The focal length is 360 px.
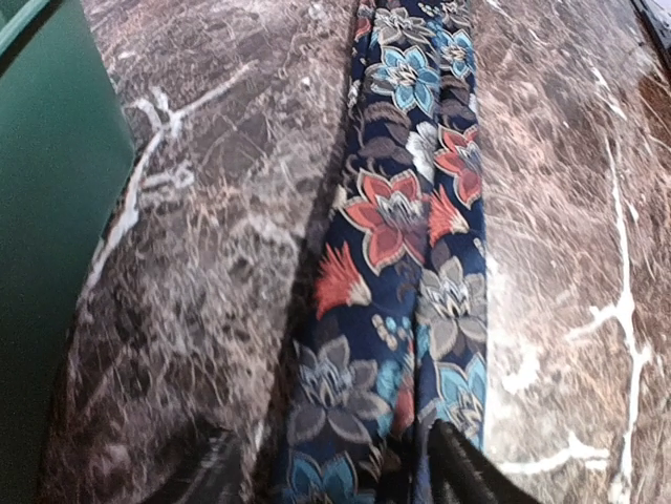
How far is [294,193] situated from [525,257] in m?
0.094

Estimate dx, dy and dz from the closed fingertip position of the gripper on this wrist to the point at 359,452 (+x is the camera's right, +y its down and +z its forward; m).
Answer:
(0.007, 0.001, -0.003)

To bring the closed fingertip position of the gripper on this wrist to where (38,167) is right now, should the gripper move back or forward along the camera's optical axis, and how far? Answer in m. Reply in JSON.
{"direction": "back", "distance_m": 0.025}

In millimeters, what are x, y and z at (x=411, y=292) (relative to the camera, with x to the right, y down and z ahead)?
(26, 12, 106)

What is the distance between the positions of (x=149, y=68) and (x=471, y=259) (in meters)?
0.163

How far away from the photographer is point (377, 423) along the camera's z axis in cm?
9.2

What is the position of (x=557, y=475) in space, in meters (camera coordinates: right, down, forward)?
(0.091, 0.087, 0.103)

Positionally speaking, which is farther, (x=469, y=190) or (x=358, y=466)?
(x=469, y=190)

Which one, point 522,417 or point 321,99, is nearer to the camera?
point 522,417

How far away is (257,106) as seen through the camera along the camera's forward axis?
0.452ft

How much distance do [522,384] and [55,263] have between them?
0.531 feet

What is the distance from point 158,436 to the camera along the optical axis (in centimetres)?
9.9

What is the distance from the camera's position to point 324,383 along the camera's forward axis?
97mm

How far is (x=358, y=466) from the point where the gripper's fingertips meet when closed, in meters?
0.009

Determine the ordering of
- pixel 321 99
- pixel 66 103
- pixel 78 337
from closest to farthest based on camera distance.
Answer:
pixel 66 103 < pixel 78 337 < pixel 321 99

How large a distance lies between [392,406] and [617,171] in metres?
0.175

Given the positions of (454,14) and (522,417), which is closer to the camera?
(522,417)

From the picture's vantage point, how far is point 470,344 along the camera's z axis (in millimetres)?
109

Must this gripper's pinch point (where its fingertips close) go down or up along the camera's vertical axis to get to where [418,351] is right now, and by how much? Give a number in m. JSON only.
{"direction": "up", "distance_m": 0.022}

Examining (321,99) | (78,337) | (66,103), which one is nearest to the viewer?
(66,103)

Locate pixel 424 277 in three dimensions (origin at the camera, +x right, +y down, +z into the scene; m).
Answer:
(0.033, 0.008, 0.117)

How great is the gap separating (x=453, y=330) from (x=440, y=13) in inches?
6.34

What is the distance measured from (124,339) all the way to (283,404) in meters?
0.058

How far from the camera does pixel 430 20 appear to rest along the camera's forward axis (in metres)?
0.151

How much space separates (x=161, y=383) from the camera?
0.341 ft

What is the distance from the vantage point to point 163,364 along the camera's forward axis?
106 millimetres

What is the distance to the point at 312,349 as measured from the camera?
10.0cm
